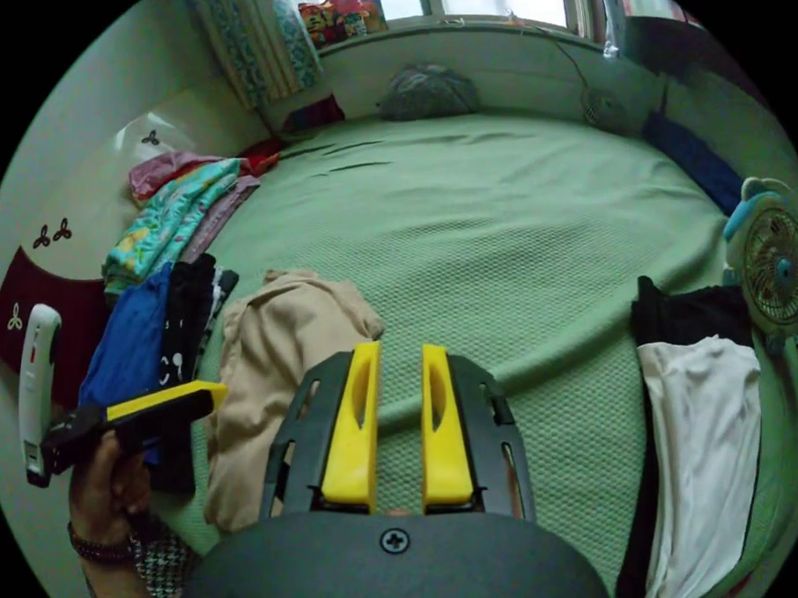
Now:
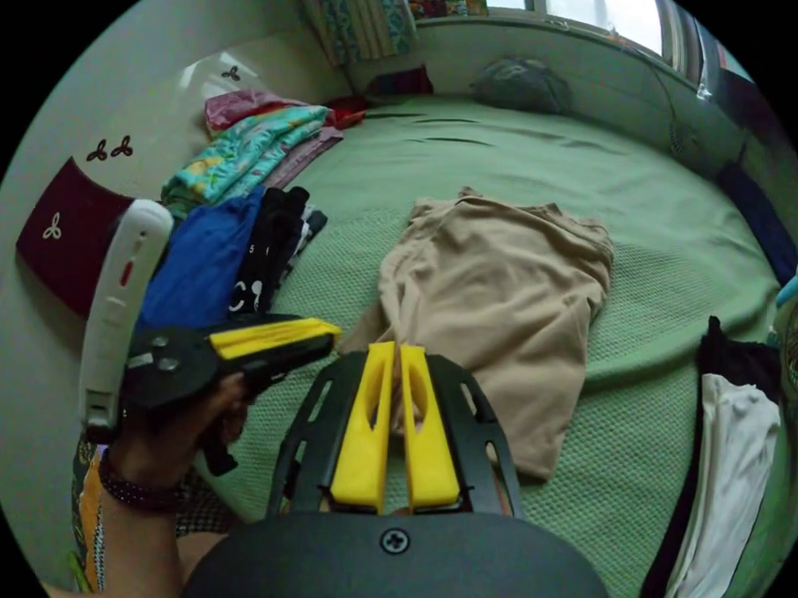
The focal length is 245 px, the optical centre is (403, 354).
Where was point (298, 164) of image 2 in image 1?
[218, 221]
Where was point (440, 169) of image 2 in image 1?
[339, 200]
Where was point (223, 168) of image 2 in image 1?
[148, 241]
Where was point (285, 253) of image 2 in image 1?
[201, 320]
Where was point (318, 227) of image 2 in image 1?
[230, 286]
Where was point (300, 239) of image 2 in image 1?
[214, 302]
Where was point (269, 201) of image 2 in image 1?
[176, 275]
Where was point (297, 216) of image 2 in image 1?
[206, 282]
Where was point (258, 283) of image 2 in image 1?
[178, 355]
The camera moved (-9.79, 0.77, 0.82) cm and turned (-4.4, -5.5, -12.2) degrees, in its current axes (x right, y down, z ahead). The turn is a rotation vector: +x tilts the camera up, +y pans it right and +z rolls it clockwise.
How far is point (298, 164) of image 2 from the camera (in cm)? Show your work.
In image 1: (218, 221)
Lens distortion: too large to triangulate
Depth by eye ≈ 58.1 cm
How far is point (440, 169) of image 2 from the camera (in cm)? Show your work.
In image 1: (339, 200)
Lens distortion: too large to triangulate
Depth by eye ≈ 43.5 cm
